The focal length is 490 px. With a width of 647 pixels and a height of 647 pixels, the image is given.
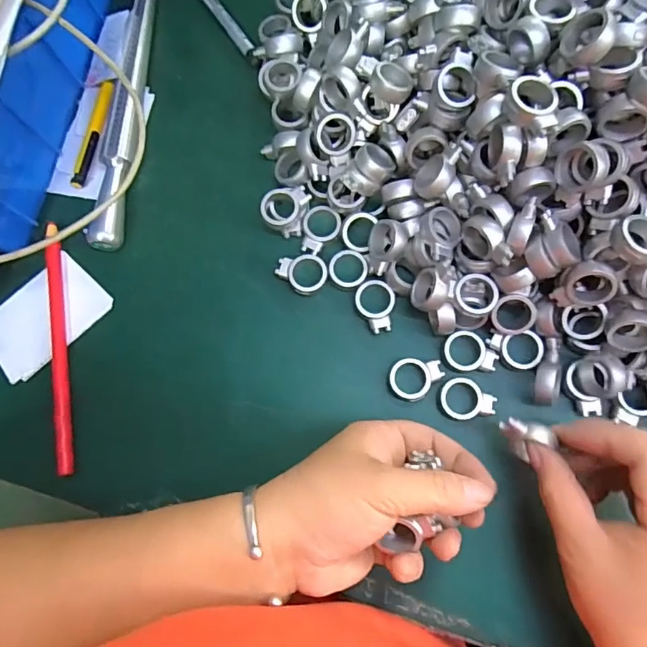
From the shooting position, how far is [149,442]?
31.4 centimetres

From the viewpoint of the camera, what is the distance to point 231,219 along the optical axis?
0.34m

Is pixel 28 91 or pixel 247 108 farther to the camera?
pixel 247 108

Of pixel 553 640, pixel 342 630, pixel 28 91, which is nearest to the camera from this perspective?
pixel 342 630

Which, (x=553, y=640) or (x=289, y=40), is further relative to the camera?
(x=289, y=40)

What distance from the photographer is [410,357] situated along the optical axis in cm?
31.1

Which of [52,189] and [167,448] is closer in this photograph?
[167,448]

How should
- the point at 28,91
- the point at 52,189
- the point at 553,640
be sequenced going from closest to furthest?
the point at 553,640 → the point at 28,91 → the point at 52,189

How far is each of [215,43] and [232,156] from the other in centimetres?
10.1

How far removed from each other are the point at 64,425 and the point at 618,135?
371 mm

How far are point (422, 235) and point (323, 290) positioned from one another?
7.3 centimetres

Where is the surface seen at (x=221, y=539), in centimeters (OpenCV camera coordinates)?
(-4.8, 10.0, 22.5)

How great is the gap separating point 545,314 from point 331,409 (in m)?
0.14

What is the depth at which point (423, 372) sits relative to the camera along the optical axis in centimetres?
30.3

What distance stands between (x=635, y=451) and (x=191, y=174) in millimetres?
311

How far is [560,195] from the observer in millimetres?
276

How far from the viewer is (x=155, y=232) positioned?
13.30 inches

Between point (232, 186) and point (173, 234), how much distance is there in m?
0.05

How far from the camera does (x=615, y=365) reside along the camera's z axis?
27.7 centimetres

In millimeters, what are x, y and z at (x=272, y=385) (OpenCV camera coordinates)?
(-34, 41, 317)

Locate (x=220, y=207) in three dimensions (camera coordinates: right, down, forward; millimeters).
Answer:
(-72, -81, 340)

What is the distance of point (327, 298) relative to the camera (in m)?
0.32

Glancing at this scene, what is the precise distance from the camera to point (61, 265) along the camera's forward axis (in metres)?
0.34
